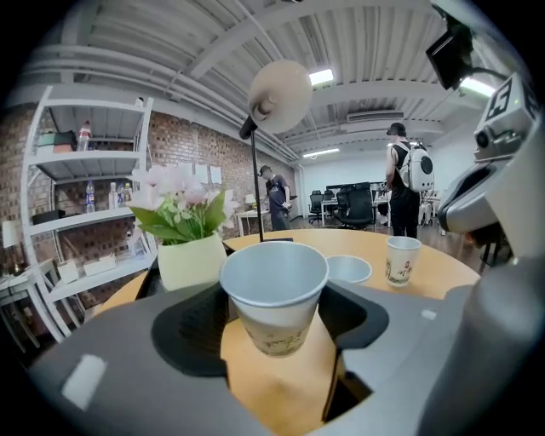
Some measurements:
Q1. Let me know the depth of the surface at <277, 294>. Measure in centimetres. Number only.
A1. 12.0

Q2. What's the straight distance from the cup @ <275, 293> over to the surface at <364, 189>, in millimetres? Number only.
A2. 2698

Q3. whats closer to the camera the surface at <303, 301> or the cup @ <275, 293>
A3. surface at <303, 301>

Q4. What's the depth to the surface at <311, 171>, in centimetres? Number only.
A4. 476.9

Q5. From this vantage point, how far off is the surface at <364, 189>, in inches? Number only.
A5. 81.9

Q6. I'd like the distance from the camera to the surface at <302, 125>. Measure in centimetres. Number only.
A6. 295.0

